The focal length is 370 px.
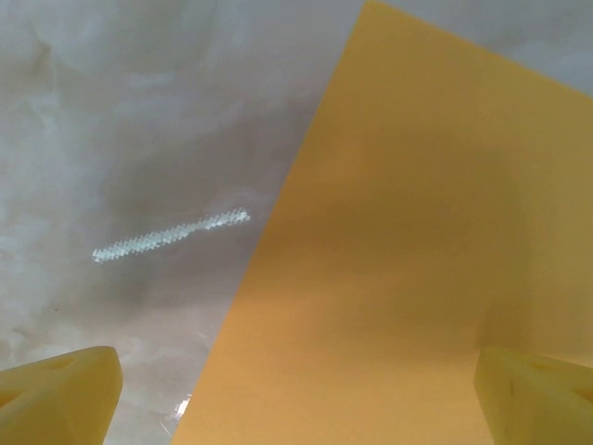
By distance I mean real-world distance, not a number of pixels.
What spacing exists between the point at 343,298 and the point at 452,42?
69 millimetres

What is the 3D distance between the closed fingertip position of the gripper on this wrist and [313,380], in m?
0.015

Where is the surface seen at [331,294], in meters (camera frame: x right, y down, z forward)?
(0.009, 0.018, 0.099)

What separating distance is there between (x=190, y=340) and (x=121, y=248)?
33mm

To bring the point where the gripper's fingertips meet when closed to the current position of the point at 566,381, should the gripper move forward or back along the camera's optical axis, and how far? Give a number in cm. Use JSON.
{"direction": "back", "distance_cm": 2.3}

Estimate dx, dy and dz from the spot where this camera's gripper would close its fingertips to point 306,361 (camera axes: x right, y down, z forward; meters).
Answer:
(0.002, 0.003, 0.010)

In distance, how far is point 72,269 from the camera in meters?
0.105

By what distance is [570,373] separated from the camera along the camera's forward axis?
0.240ft

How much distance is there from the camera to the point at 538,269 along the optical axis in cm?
9.3

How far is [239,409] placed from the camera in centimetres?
10.9

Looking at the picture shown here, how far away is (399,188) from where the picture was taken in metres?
0.092

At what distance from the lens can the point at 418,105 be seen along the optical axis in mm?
88

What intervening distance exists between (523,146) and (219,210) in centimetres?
7.8

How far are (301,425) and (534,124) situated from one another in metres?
0.103

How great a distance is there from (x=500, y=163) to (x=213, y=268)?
0.259 ft

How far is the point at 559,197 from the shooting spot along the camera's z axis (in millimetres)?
89

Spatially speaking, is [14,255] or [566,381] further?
[14,255]

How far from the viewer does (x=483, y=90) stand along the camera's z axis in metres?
0.086

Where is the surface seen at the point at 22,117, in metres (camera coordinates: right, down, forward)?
(-0.074, -0.029, 0.097)

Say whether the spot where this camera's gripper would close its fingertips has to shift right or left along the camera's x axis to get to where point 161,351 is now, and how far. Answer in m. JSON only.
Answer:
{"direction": "left", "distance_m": 0.041}

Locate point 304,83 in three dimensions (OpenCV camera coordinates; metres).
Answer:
(0.002, -0.035, 0.089)

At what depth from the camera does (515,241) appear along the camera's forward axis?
0.092m

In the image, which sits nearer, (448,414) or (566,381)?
(566,381)

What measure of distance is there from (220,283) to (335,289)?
3.2cm
